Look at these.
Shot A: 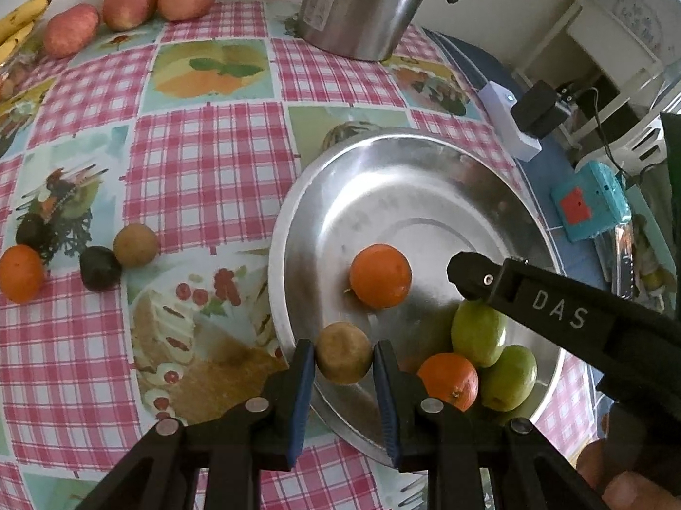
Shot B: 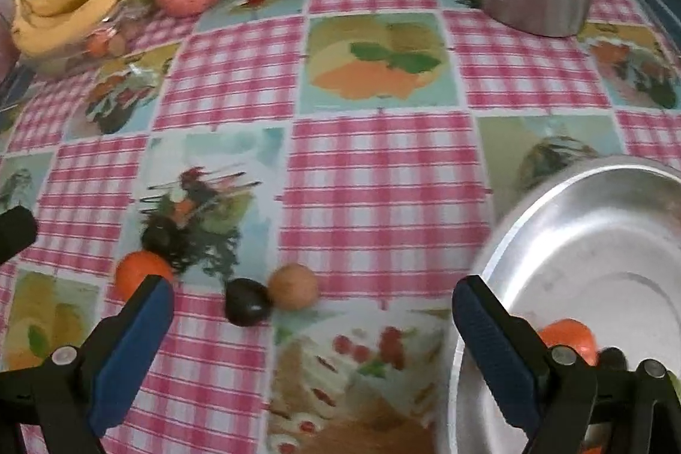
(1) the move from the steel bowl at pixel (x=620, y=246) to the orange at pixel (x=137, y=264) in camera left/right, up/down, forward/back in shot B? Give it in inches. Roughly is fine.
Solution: 11 inches to the left / 0 inches down / 1 inch forward.
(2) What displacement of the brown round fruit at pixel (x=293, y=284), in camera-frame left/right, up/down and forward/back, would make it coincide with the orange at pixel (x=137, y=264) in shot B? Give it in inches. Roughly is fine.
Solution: 4 inches to the left / 0 inches up / 1 inch forward.
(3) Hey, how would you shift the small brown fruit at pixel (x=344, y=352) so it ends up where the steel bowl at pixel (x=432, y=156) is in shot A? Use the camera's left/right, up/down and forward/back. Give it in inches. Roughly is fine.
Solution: 3 inches to the right / 5 inches up / 4 inches forward.
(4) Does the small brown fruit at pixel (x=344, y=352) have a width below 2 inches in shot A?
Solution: Yes.
